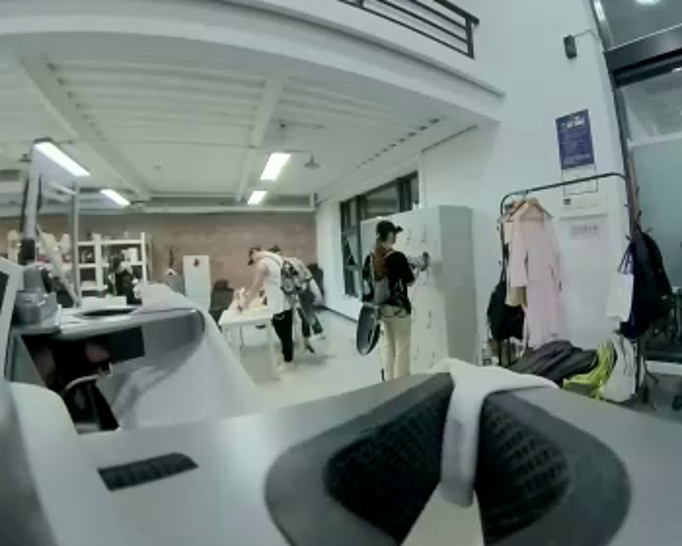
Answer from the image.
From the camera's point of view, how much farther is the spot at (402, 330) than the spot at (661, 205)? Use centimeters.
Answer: 150 centimetres
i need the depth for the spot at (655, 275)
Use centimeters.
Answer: 98 centimetres
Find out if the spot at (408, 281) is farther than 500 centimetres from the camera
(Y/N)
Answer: N
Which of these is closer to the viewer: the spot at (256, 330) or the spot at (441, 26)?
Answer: The spot at (441, 26)
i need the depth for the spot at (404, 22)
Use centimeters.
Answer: 216 centimetres
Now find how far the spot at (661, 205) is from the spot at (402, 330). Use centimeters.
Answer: 254 centimetres
